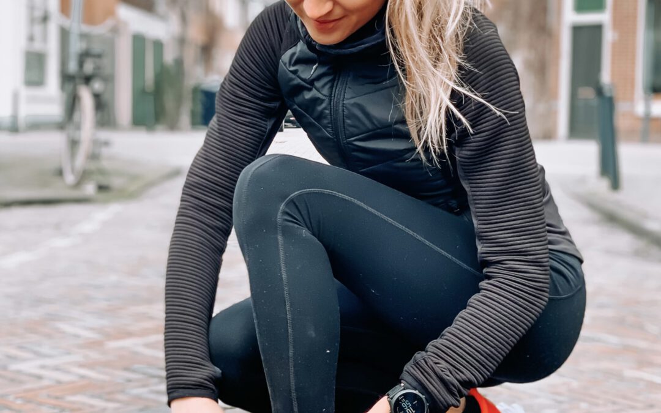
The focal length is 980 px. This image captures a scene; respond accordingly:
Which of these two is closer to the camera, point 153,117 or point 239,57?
point 239,57

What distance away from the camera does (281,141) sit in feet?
6.23

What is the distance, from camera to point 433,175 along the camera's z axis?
1.79 meters

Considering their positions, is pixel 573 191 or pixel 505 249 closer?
pixel 505 249

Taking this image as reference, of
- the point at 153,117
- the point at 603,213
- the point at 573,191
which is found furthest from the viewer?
the point at 153,117

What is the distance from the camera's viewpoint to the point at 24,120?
14.8 meters

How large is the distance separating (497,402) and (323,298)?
1.08m

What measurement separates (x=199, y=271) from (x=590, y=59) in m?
17.1

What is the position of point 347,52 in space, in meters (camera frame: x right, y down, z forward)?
(0.03, -0.26, 1.68)

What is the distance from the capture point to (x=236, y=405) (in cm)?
189

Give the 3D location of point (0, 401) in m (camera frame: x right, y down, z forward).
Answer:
(-0.83, 0.49, 2.47)

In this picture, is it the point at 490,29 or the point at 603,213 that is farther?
the point at 603,213

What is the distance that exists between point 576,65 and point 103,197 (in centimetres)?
1245

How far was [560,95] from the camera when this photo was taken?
715 inches

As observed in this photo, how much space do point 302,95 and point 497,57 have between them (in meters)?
0.36

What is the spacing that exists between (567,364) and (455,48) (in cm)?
162

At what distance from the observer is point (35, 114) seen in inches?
604

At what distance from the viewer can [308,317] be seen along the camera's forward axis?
1609mm

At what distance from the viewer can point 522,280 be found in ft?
5.36

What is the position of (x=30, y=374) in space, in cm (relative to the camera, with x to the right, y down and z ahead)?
(-85, 47, 276)

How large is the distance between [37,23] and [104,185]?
8.65 m

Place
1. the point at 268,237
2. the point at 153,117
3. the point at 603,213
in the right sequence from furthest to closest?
1. the point at 153,117
2. the point at 603,213
3. the point at 268,237

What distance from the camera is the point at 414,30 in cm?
163
